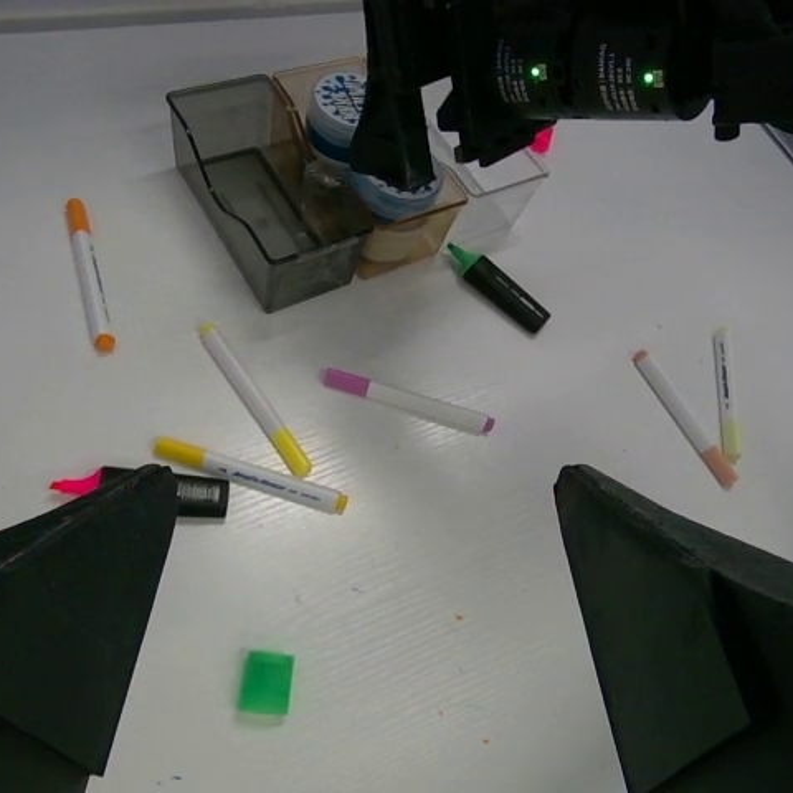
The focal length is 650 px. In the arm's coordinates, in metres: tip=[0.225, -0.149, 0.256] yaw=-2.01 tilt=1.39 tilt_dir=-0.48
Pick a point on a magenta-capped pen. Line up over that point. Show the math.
Magenta-capped pen: pixel (445, 413)
Spot straight below the gripper: (281, 641)
Offset right in the picture ≈ 0.102 m
Offset up in the picture ≈ 0.155 m
Picture right, in the arm's axes = (cos(yaw), sin(yaw)) = (cos(-2.01), sin(-2.01)) = (-0.425, -0.905)
Picture up, in the arm's axes = (-sin(yaw), cos(yaw)) = (0.905, -0.425)
Move = offset right * picture right + offset up * picture up = 0.102 * (-0.425, -0.905) + 0.155 * (0.905, -0.425) = (0.097, -0.158) m
Target = tip + move = (0.225, -0.149) + (0.097, -0.158) = (0.322, -0.307) m
Distance to move = sqrt(0.097^2 + (-0.158)^2) = 0.185 m
Lined up already (within 0.02 m)? 0.185 >= 0.02, so no
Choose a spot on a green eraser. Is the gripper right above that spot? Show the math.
Green eraser: pixel (270, 669)
Spot straight below the gripper: (281, 641)
Offset right in the picture ≈ -0.005 m
Offset up in the picture ≈ -0.015 m
Picture right, in the arm's axes = (cos(yaw), sin(yaw)) = (cos(-2.01), sin(-2.01)) = (-0.425, -0.905)
Picture up, in the arm's axes = (-sin(yaw), cos(yaw)) = (0.905, -0.425)
Move = offset right * picture right + offset up * picture up = -0.005 * (-0.425, -0.905) + (-0.015) * (0.905, -0.425) = (-0.011, 0.011) m
Target = tip + move = (0.225, -0.149) + (-0.011, 0.011) = (0.214, -0.138) m
Distance to move = sqrt((-0.011)^2 + 0.011^2) = 0.016 m
Lined up (within 0.02 m)? 0.016 < 0.02, so yes
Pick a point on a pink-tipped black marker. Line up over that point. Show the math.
Pink-tipped black marker: pixel (204, 496)
Spot straight below the gripper: (281, 641)
Offset right in the picture ≈ -0.052 m
Offset up in the picture ≈ 0.078 m
Picture right, in the arm's axes = (cos(yaw), sin(yaw)) = (cos(-2.01), sin(-2.01)) = (-0.425, -0.905)
Picture up, in the arm's axes = (-sin(yaw), cos(yaw)) = (0.905, -0.425)
Move = offset right * picture right + offset up * picture up = -0.052 * (-0.425, -0.905) + 0.078 * (0.905, -0.425) = (0.093, 0.014) m
Target = tip + move = (0.225, -0.149) + (0.093, 0.014) = (0.318, -0.135) m
Distance to move = sqrt(0.093^2 + 0.014^2) = 0.094 m
Lined up already (within 0.02 m)? 0.094 >= 0.02, so no
